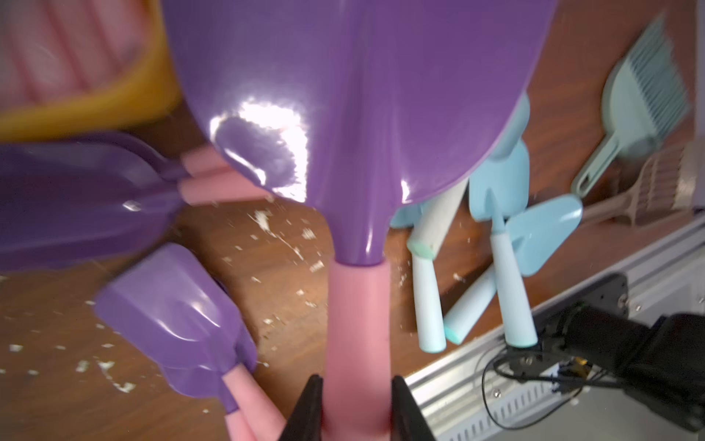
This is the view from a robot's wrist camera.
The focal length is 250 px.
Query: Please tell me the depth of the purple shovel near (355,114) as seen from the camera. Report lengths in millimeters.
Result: About 56 mm from the camera.
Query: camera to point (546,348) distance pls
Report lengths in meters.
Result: Point (546,348) sits about 0.303 m away.
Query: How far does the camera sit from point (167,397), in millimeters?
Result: Maybe 209 mm.
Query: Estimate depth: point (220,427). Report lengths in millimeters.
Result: The camera is 225 mm from point (220,427).
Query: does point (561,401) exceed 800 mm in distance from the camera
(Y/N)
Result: N
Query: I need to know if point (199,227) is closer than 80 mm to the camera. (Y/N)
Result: N
